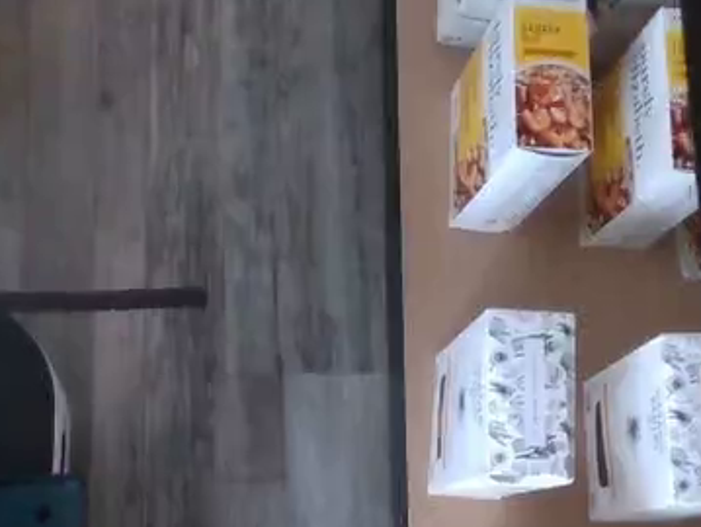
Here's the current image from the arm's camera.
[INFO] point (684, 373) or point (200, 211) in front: point (684, 373)
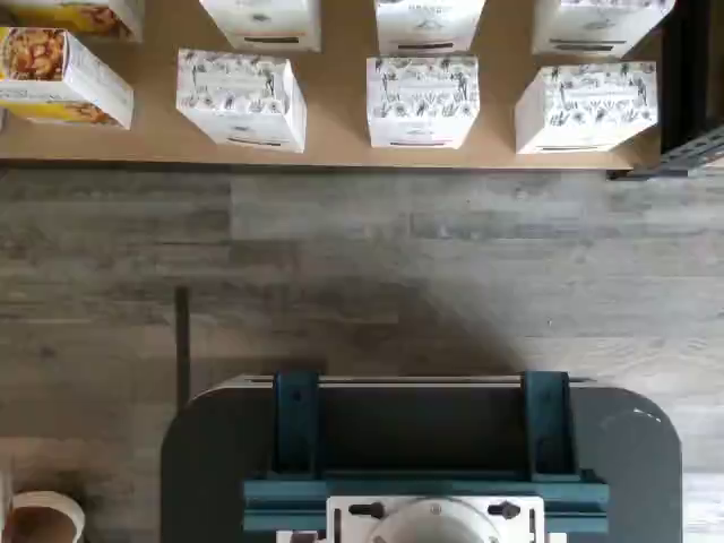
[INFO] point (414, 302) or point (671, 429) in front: point (671, 429)
